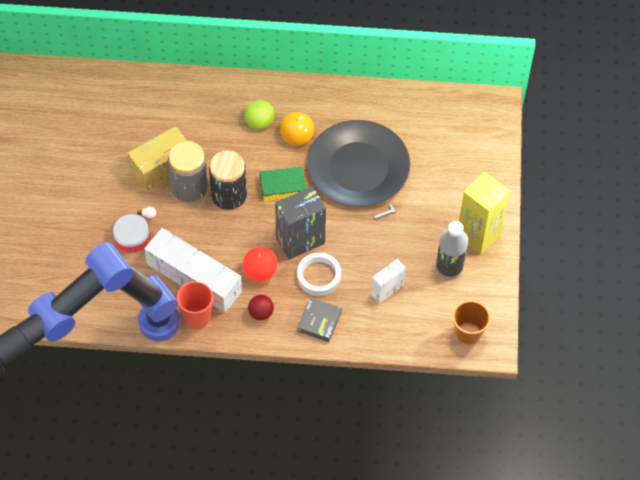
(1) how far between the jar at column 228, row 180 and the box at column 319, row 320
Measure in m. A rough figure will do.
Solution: roughly 0.4 m
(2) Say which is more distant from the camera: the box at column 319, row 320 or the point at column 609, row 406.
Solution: the point at column 609, row 406
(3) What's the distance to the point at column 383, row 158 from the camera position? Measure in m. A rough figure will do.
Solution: roughly 3.9 m
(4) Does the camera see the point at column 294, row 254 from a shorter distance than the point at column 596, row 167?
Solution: yes
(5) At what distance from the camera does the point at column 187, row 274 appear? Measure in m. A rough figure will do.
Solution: roughly 3.7 m
